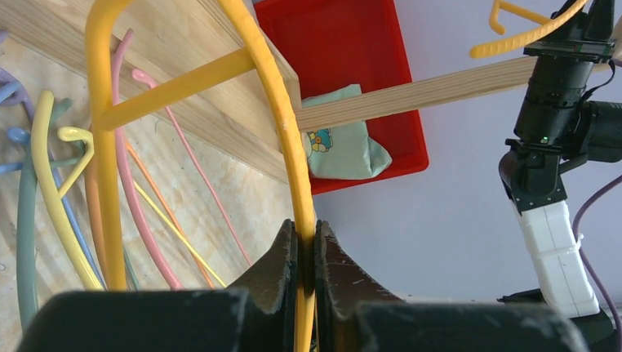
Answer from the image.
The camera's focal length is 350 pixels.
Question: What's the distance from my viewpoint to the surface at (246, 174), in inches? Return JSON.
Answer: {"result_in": 22.5}

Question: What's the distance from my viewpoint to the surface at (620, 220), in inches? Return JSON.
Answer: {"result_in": 29.0}

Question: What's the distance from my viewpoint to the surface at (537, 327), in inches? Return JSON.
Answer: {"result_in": 1.2}

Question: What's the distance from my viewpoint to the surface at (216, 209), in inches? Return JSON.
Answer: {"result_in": 18.8}

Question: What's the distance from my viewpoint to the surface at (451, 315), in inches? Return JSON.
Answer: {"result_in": 1.3}

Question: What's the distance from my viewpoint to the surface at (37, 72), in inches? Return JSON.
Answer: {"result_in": 11.2}

